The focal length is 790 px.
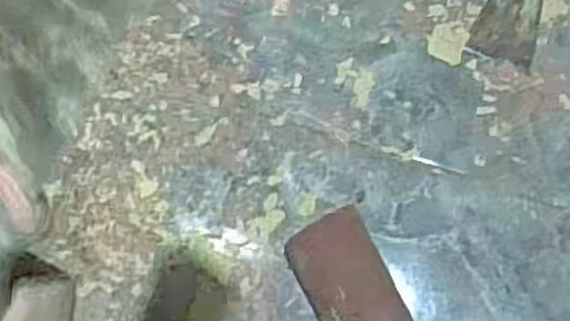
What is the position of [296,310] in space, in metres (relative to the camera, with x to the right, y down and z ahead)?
(0.007, 0.089, 0.481)

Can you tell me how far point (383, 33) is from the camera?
52.6cm

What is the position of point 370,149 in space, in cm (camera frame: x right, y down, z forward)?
(5.5, -0.7, 50.6)

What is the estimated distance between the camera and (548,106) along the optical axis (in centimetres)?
50.0

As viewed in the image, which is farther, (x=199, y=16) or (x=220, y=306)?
(x=199, y=16)

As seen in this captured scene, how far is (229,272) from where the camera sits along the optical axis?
1.606 ft

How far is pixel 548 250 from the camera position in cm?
47.8

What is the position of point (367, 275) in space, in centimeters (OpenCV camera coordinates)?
(5.0, 6.9, 47.8)

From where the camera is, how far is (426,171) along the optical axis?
19.69 inches

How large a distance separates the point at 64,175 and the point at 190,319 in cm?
12.3

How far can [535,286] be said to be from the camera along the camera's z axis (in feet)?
1.55

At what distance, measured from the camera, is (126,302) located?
0.49 metres

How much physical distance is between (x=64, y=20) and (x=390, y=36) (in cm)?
37.0

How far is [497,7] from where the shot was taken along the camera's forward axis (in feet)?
1.71

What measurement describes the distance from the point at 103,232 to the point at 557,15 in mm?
329

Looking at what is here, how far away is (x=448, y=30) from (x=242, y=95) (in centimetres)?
14.5

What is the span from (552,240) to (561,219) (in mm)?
16

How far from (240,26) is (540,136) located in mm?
211

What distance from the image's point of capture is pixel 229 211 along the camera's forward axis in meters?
0.50
